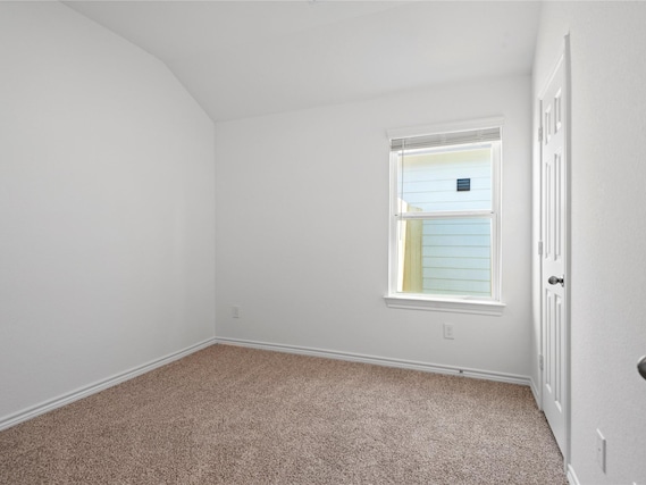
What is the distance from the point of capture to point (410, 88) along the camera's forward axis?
3153 mm

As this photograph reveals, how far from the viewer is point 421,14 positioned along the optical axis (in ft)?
8.46

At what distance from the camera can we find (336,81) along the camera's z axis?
10.6ft

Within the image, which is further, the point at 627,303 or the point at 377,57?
the point at 377,57

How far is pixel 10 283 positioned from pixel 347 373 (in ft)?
7.83

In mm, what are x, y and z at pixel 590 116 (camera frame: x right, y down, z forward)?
(997, -469, 1392)

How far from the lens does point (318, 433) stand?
2149mm

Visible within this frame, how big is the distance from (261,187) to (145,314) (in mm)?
1562

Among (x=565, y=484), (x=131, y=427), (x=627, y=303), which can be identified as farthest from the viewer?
(x=131, y=427)

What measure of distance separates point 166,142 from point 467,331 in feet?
10.0

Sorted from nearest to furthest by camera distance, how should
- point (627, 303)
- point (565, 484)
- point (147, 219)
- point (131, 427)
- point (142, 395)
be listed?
point (627, 303) → point (565, 484) → point (131, 427) → point (142, 395) → point (147, 219)

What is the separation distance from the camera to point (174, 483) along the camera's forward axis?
1717 millimetres

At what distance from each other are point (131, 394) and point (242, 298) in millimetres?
1401

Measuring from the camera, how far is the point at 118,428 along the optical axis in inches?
87.4

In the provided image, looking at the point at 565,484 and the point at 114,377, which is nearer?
the point at 565,484

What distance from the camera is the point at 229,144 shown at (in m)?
3.92

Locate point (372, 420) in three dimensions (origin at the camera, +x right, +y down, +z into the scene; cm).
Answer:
(30, 108, 229)

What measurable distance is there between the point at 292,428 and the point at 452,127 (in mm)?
2502

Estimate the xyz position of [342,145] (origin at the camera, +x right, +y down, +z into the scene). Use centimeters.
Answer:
(18, -88, 344)

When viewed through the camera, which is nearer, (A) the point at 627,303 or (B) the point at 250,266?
(A) the point at 627,303

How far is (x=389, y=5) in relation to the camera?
8.38 feet

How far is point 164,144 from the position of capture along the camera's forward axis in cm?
338

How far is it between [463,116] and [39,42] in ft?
9.87
